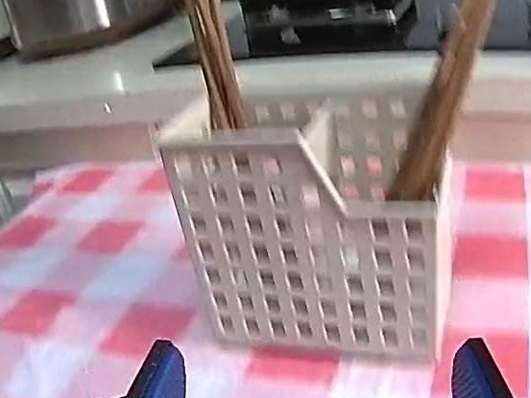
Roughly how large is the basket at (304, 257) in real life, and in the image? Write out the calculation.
Actual size ≈ 15.2 cm
Opposite edges: (300, 98), (316, 349)
Size in the image = √((316 - 300)² + (349 - 98)²) = 252 px
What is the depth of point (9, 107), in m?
0.677
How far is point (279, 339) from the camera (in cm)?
35.3
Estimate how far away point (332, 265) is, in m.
0.313
